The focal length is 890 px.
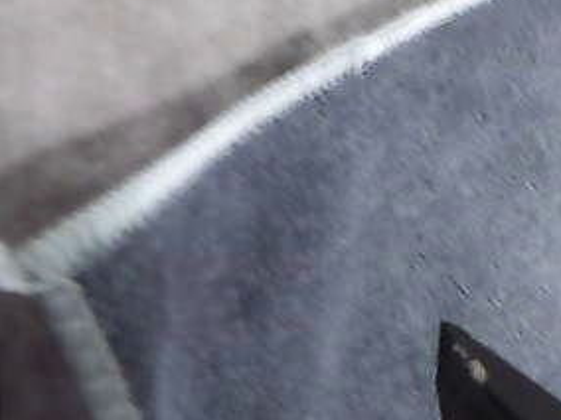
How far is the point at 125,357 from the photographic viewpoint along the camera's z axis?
138 mm

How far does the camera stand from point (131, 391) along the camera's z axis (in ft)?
0.458

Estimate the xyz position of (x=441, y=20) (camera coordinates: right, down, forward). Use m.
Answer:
(0.039, -0.046, 0.218)

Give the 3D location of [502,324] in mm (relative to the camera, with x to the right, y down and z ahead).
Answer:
(56, 29, 238)

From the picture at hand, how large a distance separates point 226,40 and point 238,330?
0.180 feet

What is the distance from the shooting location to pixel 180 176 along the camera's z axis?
14.6cm

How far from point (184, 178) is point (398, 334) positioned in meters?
0.077

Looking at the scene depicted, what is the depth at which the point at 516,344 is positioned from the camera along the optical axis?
0.795 ft

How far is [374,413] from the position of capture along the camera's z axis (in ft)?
0.644

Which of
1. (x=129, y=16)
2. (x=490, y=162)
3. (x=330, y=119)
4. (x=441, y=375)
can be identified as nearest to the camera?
(x=441, y=375)

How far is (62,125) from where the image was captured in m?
0.141

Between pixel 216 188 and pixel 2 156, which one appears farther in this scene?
pixel 216 188

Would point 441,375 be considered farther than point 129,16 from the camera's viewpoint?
No

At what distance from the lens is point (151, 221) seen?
5.63 inches

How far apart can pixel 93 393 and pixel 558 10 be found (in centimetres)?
18.9

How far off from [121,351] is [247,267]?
1.50 inches

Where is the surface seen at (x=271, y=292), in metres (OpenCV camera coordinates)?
(-0.002, 0.016, 0.173)

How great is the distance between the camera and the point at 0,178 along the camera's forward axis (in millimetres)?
132

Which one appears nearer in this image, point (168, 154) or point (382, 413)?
point (168, 154)

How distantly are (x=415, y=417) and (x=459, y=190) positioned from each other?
56mm

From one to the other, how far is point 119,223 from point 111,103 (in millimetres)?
27

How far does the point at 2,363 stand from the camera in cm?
13.1

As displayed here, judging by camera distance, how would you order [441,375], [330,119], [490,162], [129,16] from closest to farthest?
[441,375], [129,16], [330,119], [490,162]
